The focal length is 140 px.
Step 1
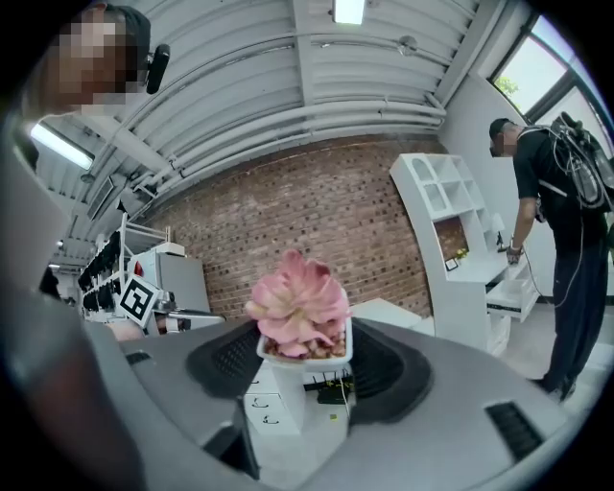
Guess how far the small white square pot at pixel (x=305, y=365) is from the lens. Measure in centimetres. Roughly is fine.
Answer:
7
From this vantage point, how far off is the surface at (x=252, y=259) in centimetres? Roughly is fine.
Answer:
131
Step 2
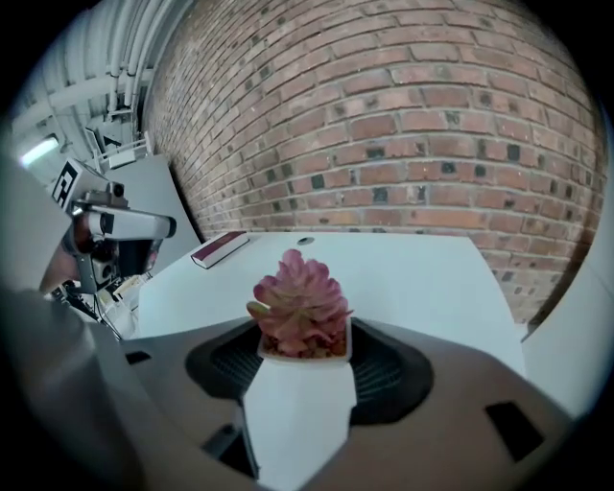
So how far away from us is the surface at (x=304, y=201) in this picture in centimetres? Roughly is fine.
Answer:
47
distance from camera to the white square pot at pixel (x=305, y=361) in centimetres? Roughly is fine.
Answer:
7
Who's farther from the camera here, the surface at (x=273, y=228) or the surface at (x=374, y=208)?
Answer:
surface at (x=273, y=228)
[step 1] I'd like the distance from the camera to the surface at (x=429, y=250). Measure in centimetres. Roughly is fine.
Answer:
103
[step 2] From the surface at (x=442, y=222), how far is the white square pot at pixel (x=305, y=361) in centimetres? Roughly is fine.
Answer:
44
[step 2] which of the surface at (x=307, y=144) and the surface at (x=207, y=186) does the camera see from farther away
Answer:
surface at (x=207, y=186)
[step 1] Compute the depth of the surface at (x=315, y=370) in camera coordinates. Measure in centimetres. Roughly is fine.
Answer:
8
